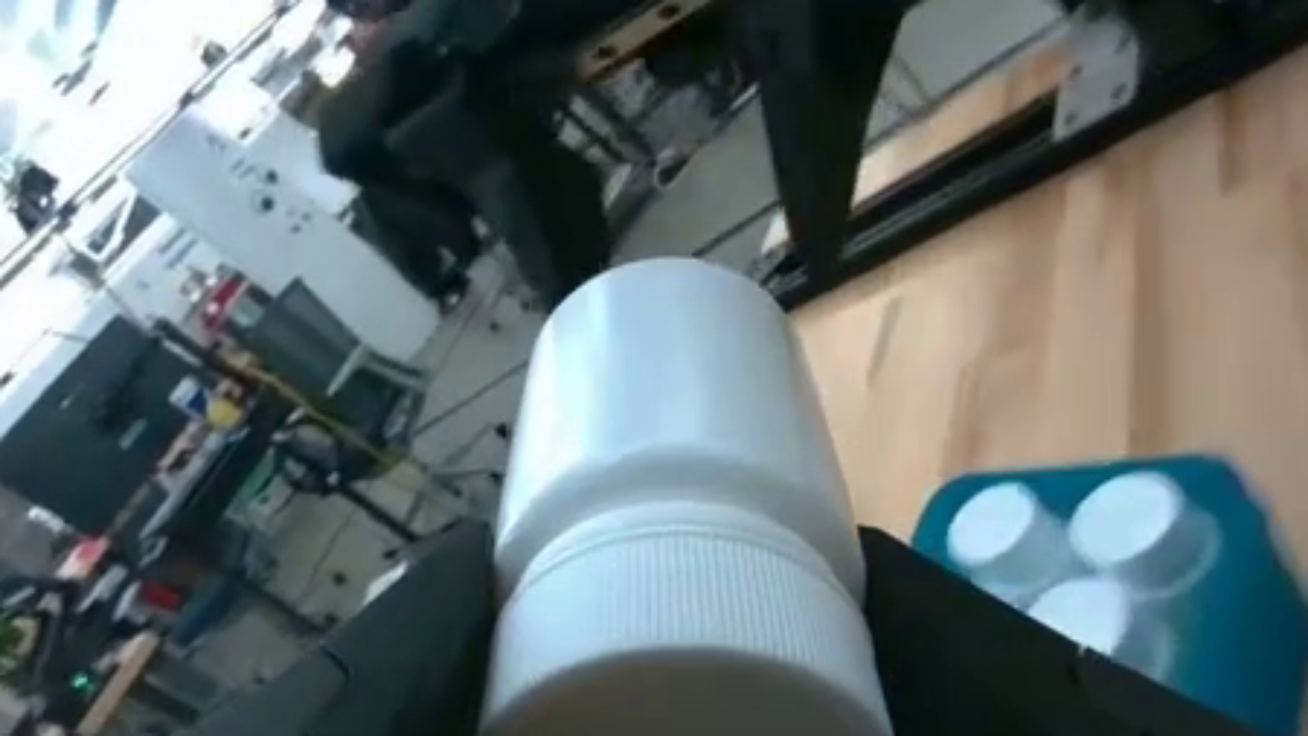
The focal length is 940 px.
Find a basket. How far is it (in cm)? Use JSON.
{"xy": [1158, 612], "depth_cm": 29.4}
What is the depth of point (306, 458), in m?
2.345
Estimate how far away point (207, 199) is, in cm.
343.6
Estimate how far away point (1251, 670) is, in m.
0.287
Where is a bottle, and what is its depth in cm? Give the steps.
Location: (669, 458)
Edges: (497, 621), (863, 553)
Size in pixels = sqrt((863 - 497)^2 + (621 - 553)^2) = 372 px
Real size: about 3.5 cm
Depth = focal length * real size / size in pixels = 940 * 3.5 / 372 = 8.8 cm
